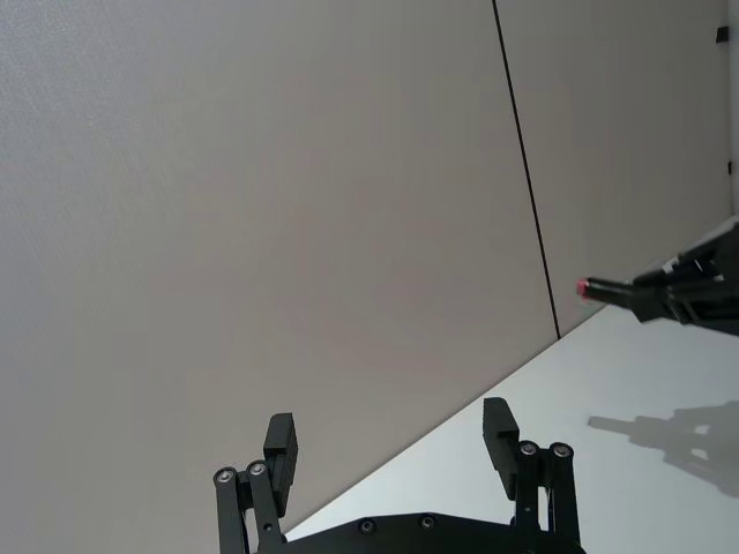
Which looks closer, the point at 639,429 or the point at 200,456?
the point at 200,456

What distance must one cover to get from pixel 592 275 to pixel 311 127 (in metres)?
0.375

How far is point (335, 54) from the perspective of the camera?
0.337 meters

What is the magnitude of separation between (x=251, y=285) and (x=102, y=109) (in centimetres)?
14.2

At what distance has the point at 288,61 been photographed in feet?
1.049

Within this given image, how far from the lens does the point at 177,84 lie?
286 mm

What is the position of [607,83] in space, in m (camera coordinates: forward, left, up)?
(0.502, -0.264, 0.208)

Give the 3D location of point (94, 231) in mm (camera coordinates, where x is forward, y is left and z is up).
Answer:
(271, 167, 23)

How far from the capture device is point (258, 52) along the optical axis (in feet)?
1.012

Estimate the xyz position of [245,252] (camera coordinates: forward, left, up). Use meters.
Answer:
(0.319, 0.088, 0.012)

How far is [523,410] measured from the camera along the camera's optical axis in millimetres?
413

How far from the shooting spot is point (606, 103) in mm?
505

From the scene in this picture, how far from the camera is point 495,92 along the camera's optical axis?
420 mm

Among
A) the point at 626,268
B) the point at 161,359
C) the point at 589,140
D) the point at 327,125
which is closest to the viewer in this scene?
the point at 161,359

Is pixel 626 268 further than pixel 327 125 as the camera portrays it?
Yes

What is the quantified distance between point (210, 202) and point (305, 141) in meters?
0.082

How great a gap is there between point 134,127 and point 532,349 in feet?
1.374

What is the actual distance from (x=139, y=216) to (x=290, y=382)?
0.522 feet

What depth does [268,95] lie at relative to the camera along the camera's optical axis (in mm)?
315

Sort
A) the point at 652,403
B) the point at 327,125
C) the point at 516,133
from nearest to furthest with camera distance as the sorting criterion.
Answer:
1. the point at 327,125
2. the point at 652,403
3. the point at 516,133

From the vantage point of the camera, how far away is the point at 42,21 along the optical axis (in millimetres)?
249

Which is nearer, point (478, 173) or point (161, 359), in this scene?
point (161, 359)

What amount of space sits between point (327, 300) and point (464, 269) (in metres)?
0.141
